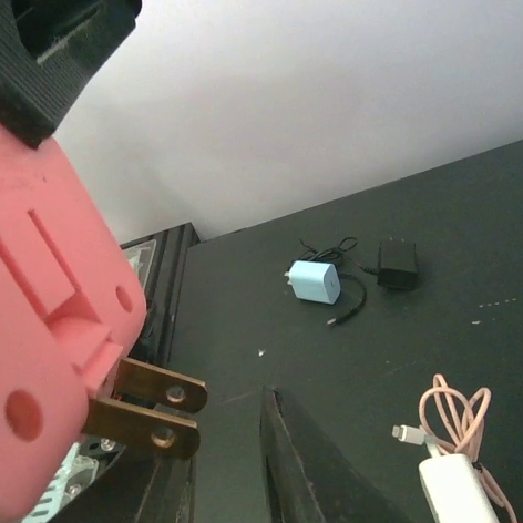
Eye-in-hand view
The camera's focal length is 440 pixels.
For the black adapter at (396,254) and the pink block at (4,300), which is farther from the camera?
the black adapter
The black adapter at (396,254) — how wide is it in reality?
0.038 m
